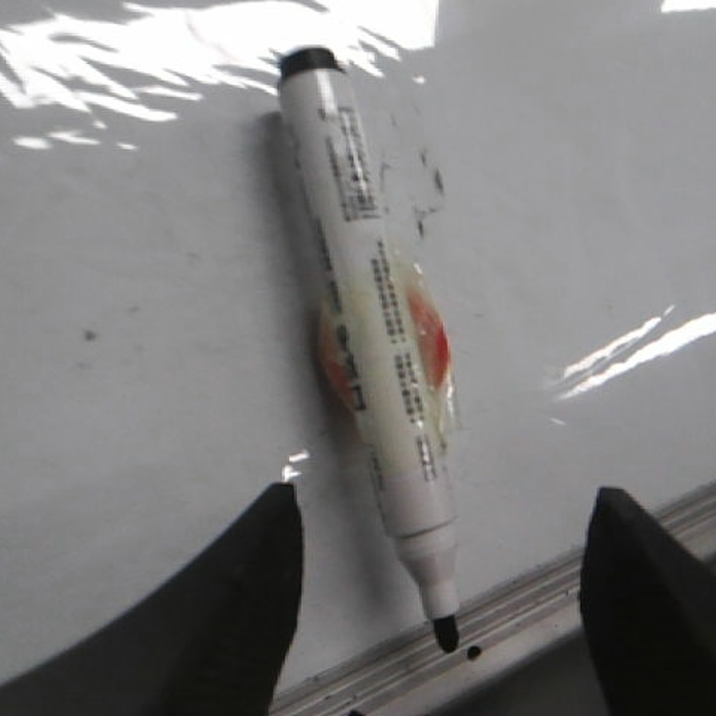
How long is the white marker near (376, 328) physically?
roughly 0.132 metres
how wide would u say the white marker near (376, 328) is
roughly 0.016 metres
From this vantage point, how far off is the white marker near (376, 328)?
roughly 0.150 metres
